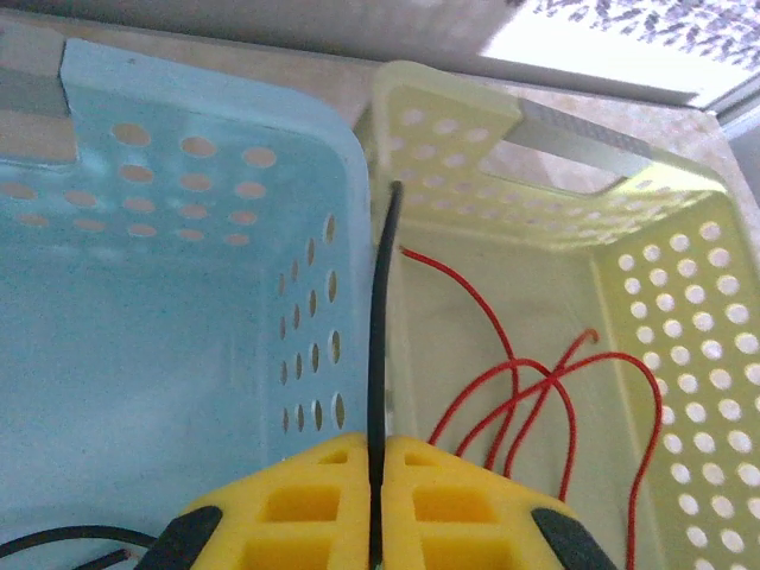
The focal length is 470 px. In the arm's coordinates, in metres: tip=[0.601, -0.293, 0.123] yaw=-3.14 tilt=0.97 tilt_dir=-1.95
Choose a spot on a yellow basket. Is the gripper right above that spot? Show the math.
Yellow basket: pixel (701, 309)
Where the gripper would land: (252, 473)
Error right in the picture: about 0.207 m
Error up in the picture: about 0.082 m
Picture right, in the arm's axes = (cos(yaw), sin(yaw)) = (cos(-3.14), sin(-3.14)) = (-1.000, -0.002)
Picture up, in the arm's axes = (-sin(yaw), cos(yaw)) = (0.002, -1.000)
Move = error right * picture right + error up * picture up = 0.207 * (-1.000, -0.002) + 0.082 * (0.002, -1.000) = (-0.207, -0.082) m
New position = tip + move = (0.601, -0.293) + (-0.207, -0.082) = (0.394, -0.375) m
Distance to move = sqrt((-0.207)^2 + (-0.082)^2) = 0.223 m
Lined up (within 0.02 m)? 0.223 >= 0.02, so no
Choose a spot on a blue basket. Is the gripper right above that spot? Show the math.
Blue basket: pixel (179, 298)
Where the gripper would land: (252, 473)
Error right in the picture: about -0.035 m
Error up in the picture: about 0.061 m
Picture right, in the arm's axes = (cos(yaw), sin(yaw)) = (cos(-3.14), sin(-3.14)) = (-1.000, -0.002)
Picture up, in the arm's axes = (-sin(yaw), cos(yaw)) = (0.002, -1.000)
Move = error right * picture right + error up * picture up = -0.035 * (-1.000, -0.002) + 0.061 * (0.002, -1.000) = (0.035, -0.061) m
New position = tip + move = (0.601, -0.293) + (0.035, -0.061) = (0.636, -0.354) m
Distance to move = sqrt(0.035^2 + (-0.061)^2) = 0.070 m
Lined up (within 0.02 m)? 0.070 >= 0.02, so no
